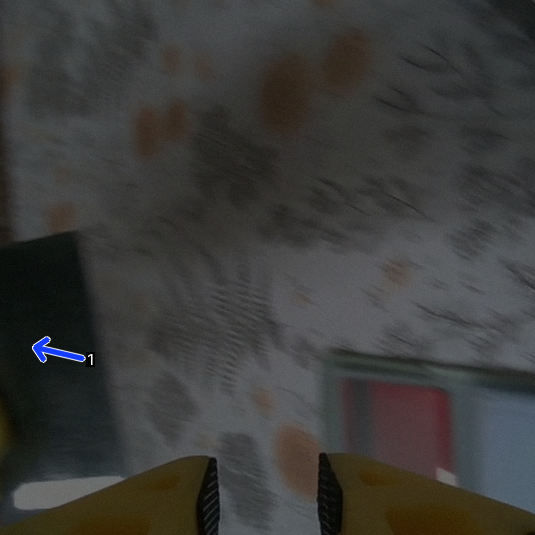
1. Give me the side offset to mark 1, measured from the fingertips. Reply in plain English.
To line the gripper up with mark 1, it needs to move 6 centimetres left.
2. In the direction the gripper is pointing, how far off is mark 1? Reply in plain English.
In the gripper's forward direction, the gap from the tips to mark 1 measures 4 centimetres.
